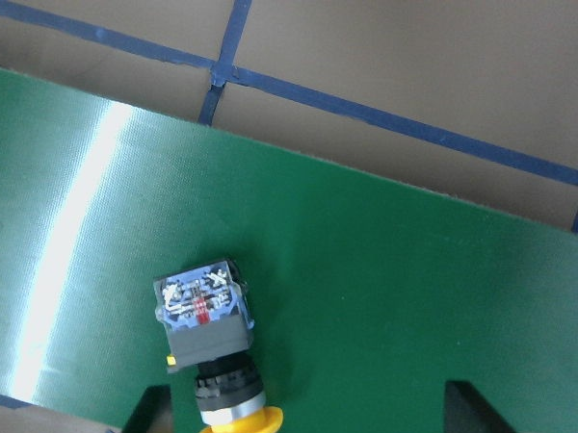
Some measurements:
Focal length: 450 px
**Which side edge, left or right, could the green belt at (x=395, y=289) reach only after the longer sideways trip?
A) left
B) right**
A) left

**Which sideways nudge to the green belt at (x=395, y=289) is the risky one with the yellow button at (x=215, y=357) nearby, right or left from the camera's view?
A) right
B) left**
B) left

